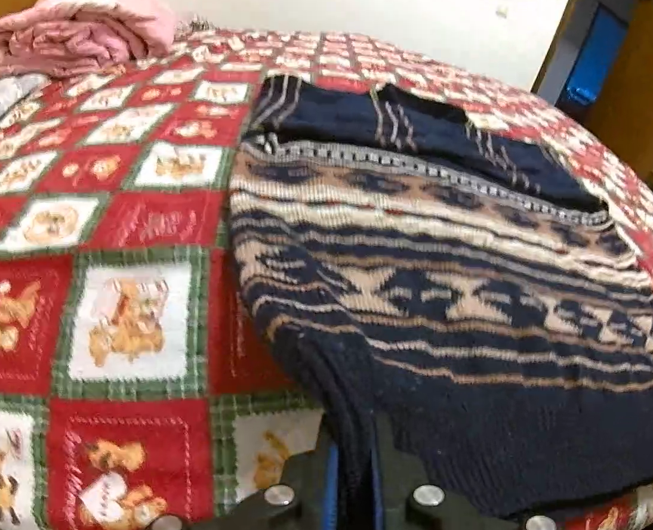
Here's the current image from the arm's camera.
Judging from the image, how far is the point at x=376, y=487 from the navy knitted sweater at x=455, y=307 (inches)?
About 6.1 inches
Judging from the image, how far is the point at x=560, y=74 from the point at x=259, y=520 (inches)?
About 192.0 inches
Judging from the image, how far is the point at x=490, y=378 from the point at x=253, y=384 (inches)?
About 5.1 inches
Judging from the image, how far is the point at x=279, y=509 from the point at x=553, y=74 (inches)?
About 189.5 inches
